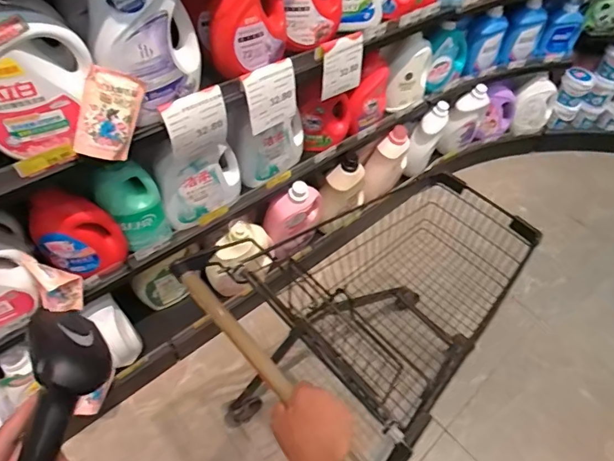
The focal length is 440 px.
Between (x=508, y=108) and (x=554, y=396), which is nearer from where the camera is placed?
(x=554, y=396)

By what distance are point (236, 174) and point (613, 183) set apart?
66.75 inches

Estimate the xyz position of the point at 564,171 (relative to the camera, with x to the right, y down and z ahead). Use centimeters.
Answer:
(119.2, -27.2, 194.3)

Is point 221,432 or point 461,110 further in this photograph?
point 461,110

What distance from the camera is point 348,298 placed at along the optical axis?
1.217m

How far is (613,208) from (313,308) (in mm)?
1537

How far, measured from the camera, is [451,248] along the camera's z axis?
1221 millimetres

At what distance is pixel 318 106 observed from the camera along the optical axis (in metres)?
1.282

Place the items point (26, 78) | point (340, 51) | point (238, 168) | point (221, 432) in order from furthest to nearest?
point (221, 432) → point (238, 168) → point (340, 51) → point (26, 78)

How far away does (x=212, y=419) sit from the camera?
1381 mm

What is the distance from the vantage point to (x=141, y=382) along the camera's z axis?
4.571ft

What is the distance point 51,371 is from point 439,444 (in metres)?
1.226

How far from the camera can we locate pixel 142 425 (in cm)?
134.6

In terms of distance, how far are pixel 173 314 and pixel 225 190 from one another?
1.615 feet

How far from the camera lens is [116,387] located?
4.373 feet

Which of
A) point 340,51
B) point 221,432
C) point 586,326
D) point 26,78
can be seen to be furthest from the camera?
point 586,326

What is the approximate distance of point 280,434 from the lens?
0.564m

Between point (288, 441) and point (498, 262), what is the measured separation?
81.2 cm

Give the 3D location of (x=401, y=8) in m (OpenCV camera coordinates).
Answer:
(0.257, -0.607, 1.160)

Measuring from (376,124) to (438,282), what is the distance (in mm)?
558

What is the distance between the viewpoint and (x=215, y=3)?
886 mm

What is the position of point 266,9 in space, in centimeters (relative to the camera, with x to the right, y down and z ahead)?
(-9.1, -50.3, 99.0)

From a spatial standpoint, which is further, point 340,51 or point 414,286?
point 414,286
